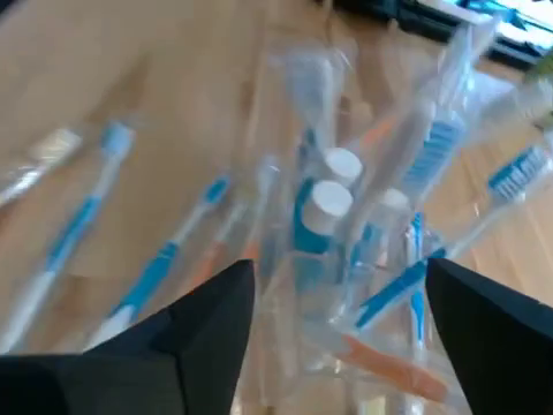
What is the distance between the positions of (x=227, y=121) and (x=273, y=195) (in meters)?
0.088

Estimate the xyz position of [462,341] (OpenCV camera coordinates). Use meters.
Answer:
(0.043, 0.031, 0.082)

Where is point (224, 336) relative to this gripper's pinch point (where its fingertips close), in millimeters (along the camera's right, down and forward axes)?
(-32, 8, -29)

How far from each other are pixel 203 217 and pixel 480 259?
241mm

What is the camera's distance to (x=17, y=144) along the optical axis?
10.76 inches

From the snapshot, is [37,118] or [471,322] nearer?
[471,322]

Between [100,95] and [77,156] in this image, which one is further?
[100,95]

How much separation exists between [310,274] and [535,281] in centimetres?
24.5

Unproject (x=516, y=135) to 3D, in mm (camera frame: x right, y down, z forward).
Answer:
(315, -95, 460)

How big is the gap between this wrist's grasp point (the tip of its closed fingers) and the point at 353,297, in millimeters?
97

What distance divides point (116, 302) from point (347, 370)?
5.67 inches

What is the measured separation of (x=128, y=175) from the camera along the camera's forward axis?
0.278 meters

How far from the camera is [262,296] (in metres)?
0.240

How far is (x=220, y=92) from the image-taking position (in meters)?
0.360

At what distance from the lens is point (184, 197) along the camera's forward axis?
0.279 meters

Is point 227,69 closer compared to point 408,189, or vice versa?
point 408,189

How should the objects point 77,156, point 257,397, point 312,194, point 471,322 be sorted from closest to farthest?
point 471,322, point 312,194, point 257,397, point 77,156

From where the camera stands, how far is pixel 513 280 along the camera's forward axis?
0.311 meters

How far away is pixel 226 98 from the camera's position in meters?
0.356

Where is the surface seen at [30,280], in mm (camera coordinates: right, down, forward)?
(-136, 41, 220)

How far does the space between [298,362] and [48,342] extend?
0.445 ft

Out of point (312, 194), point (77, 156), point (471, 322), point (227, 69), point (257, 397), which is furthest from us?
point (227, 69)

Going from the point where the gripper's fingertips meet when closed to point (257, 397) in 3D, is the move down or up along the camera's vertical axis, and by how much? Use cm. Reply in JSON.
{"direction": "down", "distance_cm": 8.8}

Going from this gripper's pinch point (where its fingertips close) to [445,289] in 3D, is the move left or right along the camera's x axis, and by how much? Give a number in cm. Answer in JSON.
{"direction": "right", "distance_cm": 2.1}

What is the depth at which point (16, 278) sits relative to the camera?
0.221 m

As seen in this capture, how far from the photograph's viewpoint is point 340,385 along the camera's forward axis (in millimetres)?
225

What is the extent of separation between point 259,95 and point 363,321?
0.258 meters
